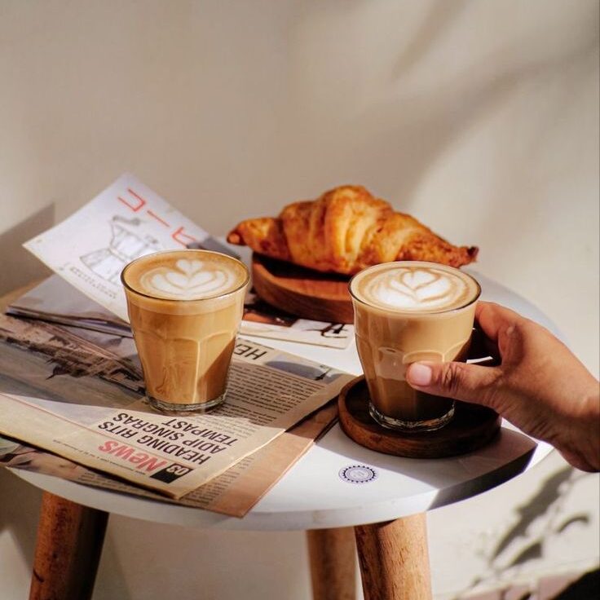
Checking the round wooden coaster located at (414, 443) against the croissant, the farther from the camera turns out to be the croissant.
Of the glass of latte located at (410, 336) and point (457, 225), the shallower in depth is the glass of latte located at (410, 336).
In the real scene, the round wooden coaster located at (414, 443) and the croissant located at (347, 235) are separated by 243 millimetres, point to point.
